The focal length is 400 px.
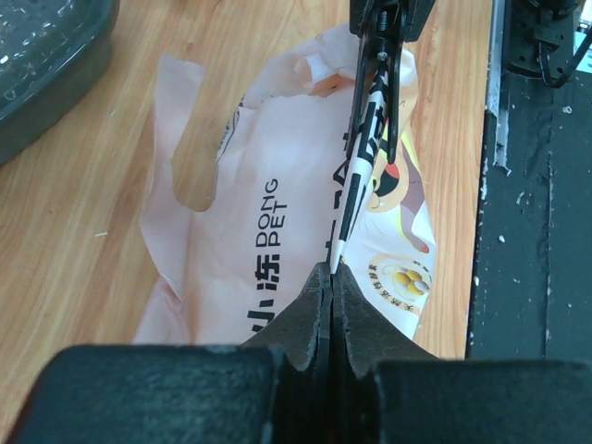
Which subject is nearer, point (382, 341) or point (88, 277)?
point (382, 341)

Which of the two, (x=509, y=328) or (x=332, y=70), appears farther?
(x=509, y=328)

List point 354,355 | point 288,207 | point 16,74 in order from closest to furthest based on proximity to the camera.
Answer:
point 354,355 → point 288,207 → point 16,74

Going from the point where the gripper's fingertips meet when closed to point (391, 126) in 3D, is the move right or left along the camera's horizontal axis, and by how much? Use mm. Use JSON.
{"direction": "right", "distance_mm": 23}

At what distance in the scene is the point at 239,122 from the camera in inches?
8.73

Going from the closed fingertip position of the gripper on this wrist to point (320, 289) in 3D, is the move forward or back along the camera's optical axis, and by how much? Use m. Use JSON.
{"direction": "back", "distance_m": 0.034}

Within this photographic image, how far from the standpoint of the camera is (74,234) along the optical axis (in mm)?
288

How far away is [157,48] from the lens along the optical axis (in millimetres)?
333

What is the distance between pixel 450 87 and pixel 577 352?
0.25 m

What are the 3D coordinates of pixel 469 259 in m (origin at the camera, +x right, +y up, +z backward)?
(0.140, -0.030, -0.309)

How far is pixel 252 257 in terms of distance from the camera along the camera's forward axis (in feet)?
0.55

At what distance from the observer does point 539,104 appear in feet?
1.16

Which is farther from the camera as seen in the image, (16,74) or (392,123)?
(16,74)

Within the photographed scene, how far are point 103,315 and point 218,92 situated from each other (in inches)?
7.32

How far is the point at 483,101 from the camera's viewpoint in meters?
0.35

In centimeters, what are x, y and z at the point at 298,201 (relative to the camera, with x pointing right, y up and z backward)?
(0.1, 0.9, -17.0)

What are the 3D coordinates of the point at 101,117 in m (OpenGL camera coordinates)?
(-0.144, 0.078, -0.313)

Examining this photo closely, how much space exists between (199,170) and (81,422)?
11.34 inches

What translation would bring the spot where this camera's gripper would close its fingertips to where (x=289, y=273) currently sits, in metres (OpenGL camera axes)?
(-0.016, -0.001, -0.008)

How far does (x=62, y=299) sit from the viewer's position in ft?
0.91

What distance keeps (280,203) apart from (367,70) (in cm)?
6.4

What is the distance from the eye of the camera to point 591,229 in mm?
321

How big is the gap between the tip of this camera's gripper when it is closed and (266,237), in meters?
0.04

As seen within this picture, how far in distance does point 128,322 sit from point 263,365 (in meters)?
0.27

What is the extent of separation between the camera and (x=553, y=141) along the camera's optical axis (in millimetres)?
342

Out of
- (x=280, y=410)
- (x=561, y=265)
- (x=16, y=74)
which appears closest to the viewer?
(x=280, y=410)

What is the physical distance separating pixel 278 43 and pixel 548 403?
14.14 inches
